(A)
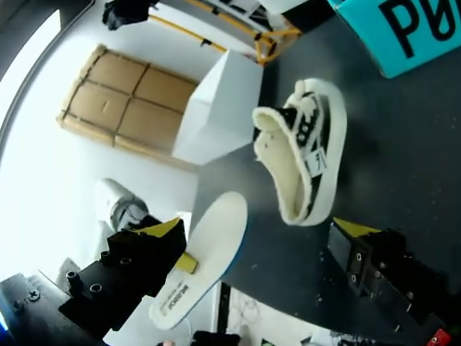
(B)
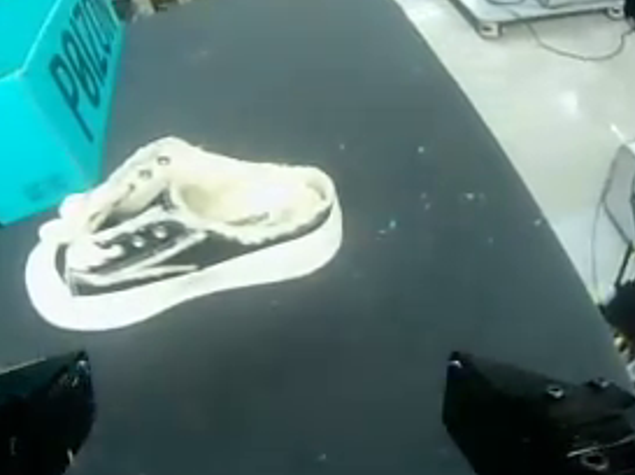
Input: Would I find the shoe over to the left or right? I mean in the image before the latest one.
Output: right
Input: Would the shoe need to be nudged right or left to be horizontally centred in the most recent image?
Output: right
